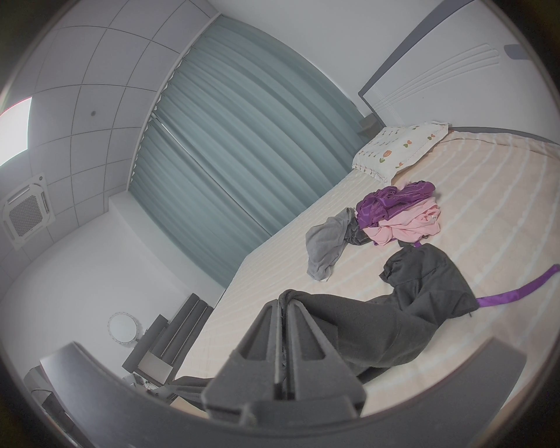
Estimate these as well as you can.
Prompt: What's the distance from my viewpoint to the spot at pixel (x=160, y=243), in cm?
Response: 227.7 cm.

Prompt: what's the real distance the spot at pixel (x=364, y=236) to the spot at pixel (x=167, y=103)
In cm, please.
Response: ~262.0 cm

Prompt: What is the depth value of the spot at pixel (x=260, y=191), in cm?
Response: Somewhere near 173.6 cm.

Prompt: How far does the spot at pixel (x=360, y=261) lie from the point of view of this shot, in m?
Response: I'd estimate 0.442 m.

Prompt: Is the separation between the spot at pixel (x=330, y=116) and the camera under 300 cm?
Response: Yes

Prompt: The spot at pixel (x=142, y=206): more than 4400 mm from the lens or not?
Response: No

